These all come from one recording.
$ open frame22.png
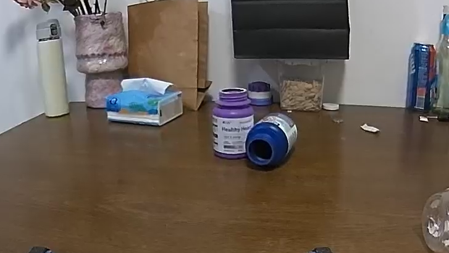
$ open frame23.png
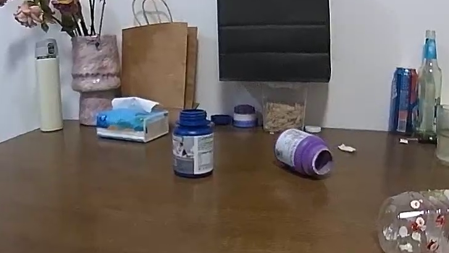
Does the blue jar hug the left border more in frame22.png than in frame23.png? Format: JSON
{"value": "no"}
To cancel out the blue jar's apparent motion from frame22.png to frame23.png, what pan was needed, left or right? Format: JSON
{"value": "left"}
